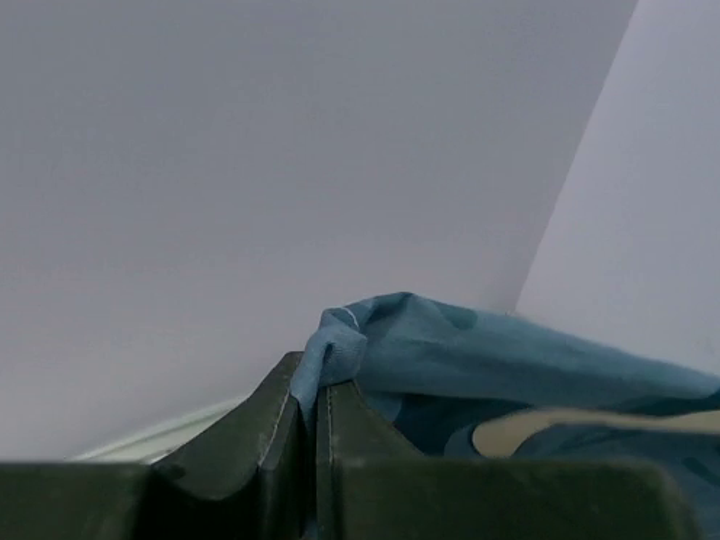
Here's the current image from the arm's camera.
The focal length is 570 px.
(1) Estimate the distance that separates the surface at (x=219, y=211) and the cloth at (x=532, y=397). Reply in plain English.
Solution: Measured in 3D, the distance from the surface at (x=219, y=211) to the cloth at (x=532, y=397) is 0.470 meters.
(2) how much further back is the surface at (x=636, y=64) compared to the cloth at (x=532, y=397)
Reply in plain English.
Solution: Behind the cloth at (x=532, y=397), at a greater camera distance, sits the surface at (x=636, y=64), by 0.633 meters.
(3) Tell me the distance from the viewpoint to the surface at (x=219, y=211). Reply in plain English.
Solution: As far as I can tell, the surface at (x=219, y=211) is 0.588 meters from the camera.
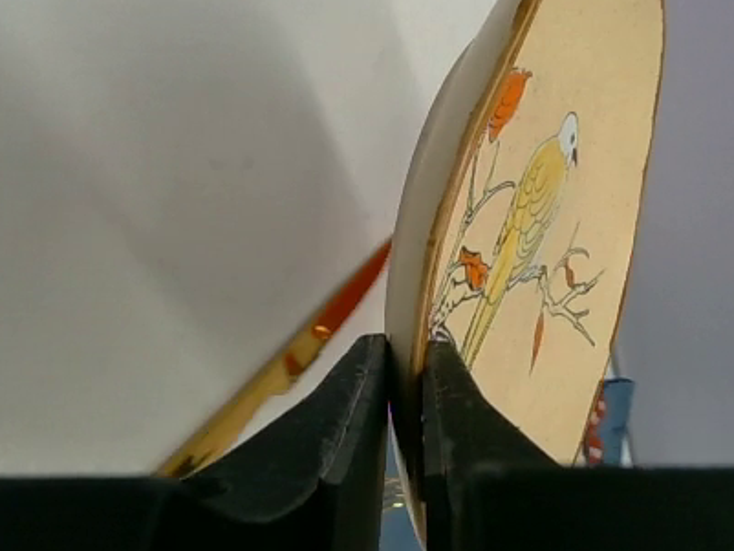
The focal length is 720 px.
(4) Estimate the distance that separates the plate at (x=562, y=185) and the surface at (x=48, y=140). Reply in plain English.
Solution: Measured in 3D, the distance from the plate at (x=562, y=185) to the surface at (x=48, y=140) is 0.181 meters.
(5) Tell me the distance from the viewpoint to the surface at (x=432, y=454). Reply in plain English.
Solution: As far as I can tell, the surface at (x=432, y=454) is 0.094 meters from the camera.
